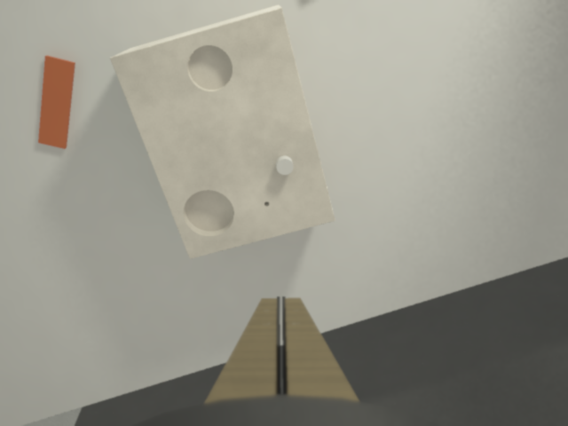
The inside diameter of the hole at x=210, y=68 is 38 mm.
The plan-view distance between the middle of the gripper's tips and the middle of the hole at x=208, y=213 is 118 mm.
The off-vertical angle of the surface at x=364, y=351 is 0 deg.
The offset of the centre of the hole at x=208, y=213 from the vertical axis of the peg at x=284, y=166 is 86 mm.
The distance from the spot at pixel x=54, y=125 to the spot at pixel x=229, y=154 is 192 mm.
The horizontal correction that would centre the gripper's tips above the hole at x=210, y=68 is 54 mm.
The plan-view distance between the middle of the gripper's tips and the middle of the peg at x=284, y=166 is 59 mm.
